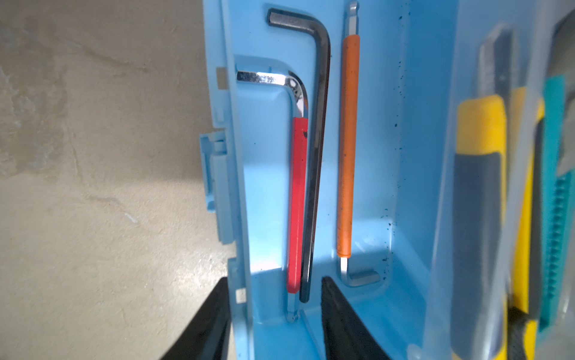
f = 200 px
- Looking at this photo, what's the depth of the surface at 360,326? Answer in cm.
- around 6.4 centimeters
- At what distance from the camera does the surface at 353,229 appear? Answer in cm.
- around 16.3 centimeters
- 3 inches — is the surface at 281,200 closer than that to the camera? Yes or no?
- no
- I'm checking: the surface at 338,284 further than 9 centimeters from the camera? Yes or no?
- yes
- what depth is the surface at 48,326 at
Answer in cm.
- around 13.3 centimeters
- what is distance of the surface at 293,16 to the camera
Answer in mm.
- around 125 millimeters
